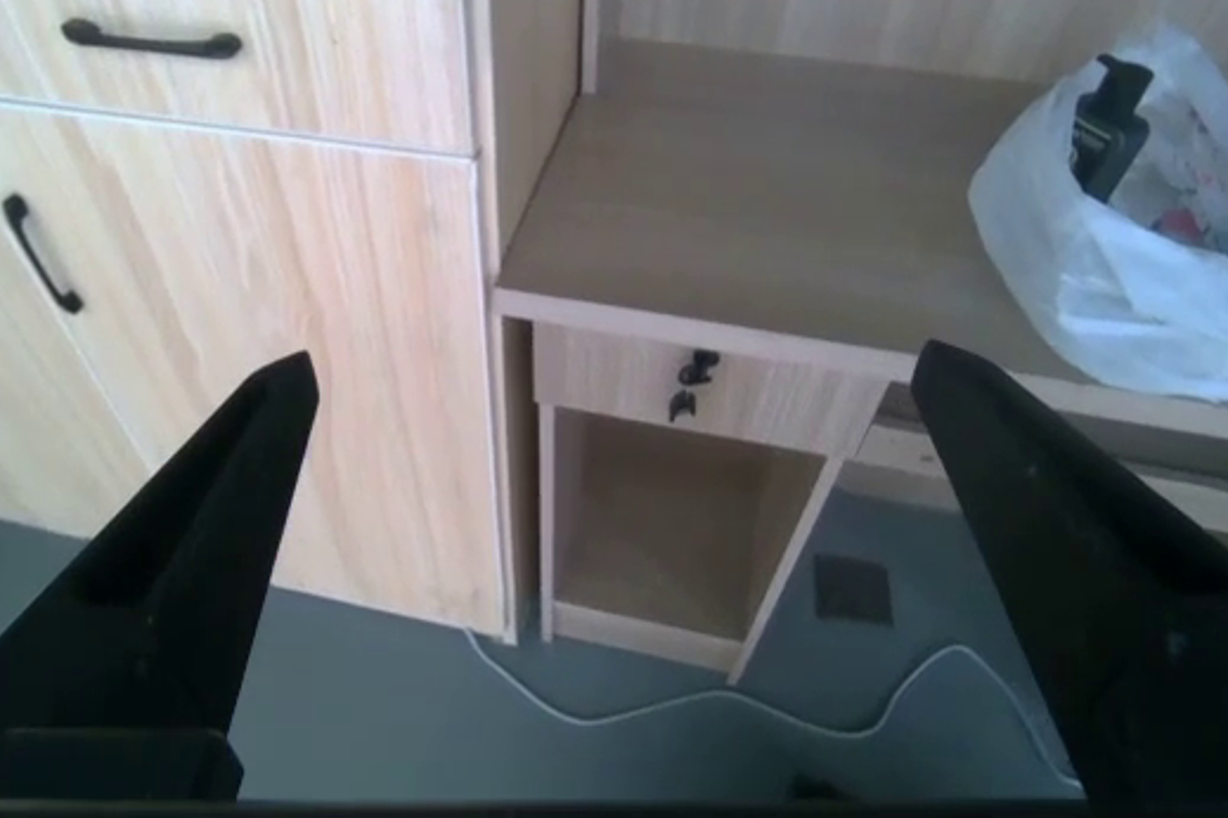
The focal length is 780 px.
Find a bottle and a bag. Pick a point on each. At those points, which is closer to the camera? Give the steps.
Bottle: at (1110, 133), depth ≈ 58.2 cm
Bag: at (1151, 277), depth ≈ 48.3 cm
Depths: 48.3 < 58.2
Closer to the camera: bag
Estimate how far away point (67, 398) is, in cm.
82.6
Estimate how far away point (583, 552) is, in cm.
104.3
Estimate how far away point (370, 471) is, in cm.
80.2
